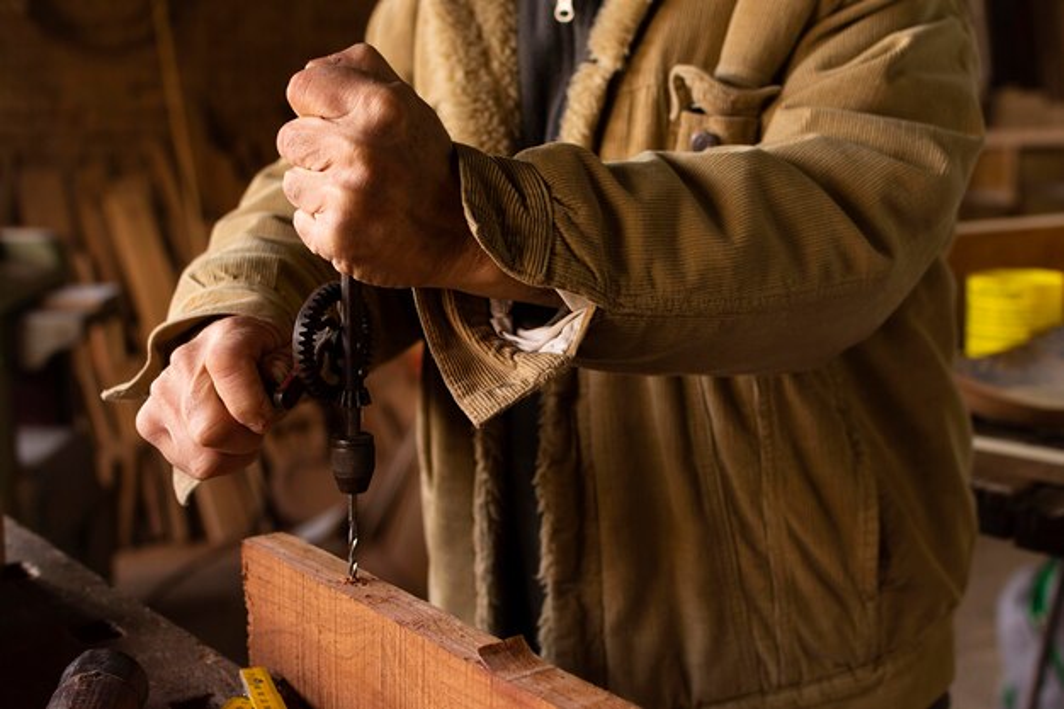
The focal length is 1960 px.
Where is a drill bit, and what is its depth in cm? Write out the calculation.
Position in the image: (352, 538)
Opposite edges: (352, 495), (352, 580)
Apparent size = 580 - 495 = 85 px
Real size: about 6.0 cm
Depth = focal length * real size / apparent size = 1960 * 6.0 / 85 = 138.4 cm
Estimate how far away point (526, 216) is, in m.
1.248
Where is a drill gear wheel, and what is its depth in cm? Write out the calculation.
Position in the image: (328, 345)
Opposite edges: (320, 288), (335, 402)
Apparent size = sqrt((335 - 320)^2 + (402 - 288)^2) = 115 px
Real size: about 7.8 cm
Depth = focal length * real size / apparent size = 1960 * 7.8 / 115 = 132.9 cm
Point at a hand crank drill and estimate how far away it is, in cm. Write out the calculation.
Position in the image: (335, 385)
Opposite edges: (325, 286), (356, 575)
Apparent size = sqrt((356 - 325)^2 + (575 - 286)^2) = 291 px
Real size: about 19.8 cm
Depth = focal length * real size / apparent size = 1960 * 19.8 / 291 = 133.4 cm
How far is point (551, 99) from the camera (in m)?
1.642
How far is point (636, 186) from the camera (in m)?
1.300
